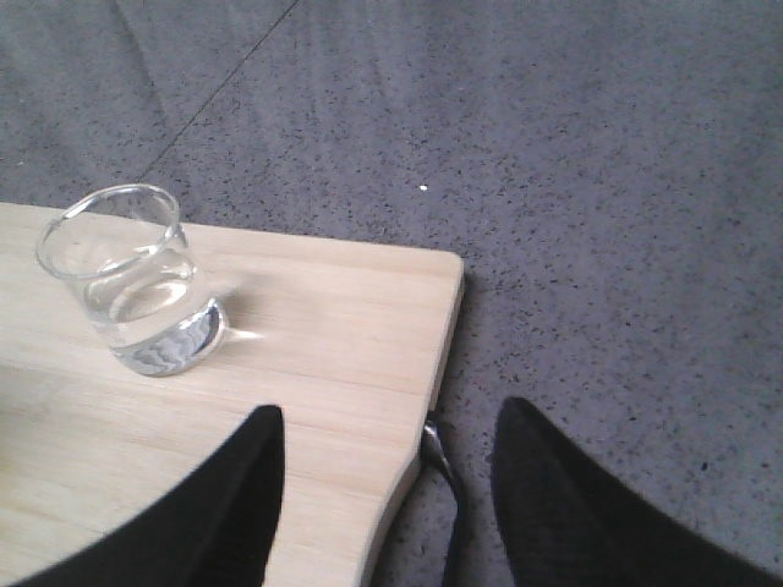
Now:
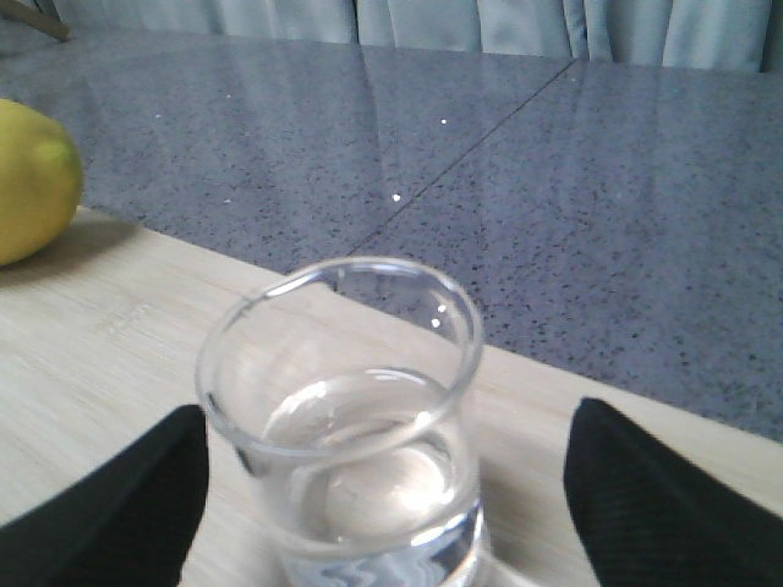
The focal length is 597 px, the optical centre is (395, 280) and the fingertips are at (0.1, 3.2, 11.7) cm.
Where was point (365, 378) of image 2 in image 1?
[134, 253]
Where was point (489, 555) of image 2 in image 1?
[228, 327]
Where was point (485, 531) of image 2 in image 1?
[225, 317]
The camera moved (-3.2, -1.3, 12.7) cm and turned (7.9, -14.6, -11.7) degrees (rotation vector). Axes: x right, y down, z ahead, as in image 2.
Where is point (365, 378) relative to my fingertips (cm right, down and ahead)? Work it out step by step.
Same point in image 1: (134, 253)
Lens distortion: small
With the camera's turn undone = (134, 253) rotated by (-7.9, 14.6, 11.7) degrees = (302, 301)
Shift in y = 301 - 378 = -77 px
Pixels from centre = 301 - 280 = 21 px
Depth = (focal length * move down - pixels from centre * move ahead) / shift = (597 * (-1.3) - 21 * 12.7) / (-77) = (-776.1 - 266.7) / (-77) = -1042.8 / (-77) = 13.5 cm
Right of the camera = (x - centre x) * depth / focal length = (365 - 395) * 13.5 / 597 = -0.7 cm
Down from the camera = (y - centre y) * depth / focal length = (378 - 280) * 13.5 / 597 = 2.2 cm
From the fingertips = (right, down, depth) - fingertips = (-0.7, 2.2, 13.5) - (0.1, 3.2, 11.7) = (-0.8, -1.0, 1.8) cm
Between the fingers? no
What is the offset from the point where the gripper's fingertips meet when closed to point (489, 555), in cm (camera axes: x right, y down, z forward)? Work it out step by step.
Same point in image 1: (228, 327)
Lens distortion: small
With the camera's turn undone = (228, 327) rotated by (-7.9, 14.6, 11.7) degrees = (368, 389)
Shift in y = 389 - 555 = -166 px
Pixels from centre = 389 - 280 = 109 px
Depth = (focal length * move down - pixels from centre * move ahead) / shift = (597 * (-1.3) - 109 * 12.7) / (-166) = (-776.1 - 1384.3) / (-166) = -2160.4 / (-166) = 13.0 cm
Right of the camera = (x - centre x) * depth / focal length = (489 - 395) * 13.0 / 597 = 2.0 cm
Down from the camera = (y - centre y) * depth / focal length = (555 - 280) * 13.0 / 597 = 6.0 cm
From the fingertips = (right, down, depth) - fingertips = (2.0, 6.0, 13.0) - (0.1, 3.2, 11.7) = (1.9, 2.8, 1.3) cm
Between the fingers? no
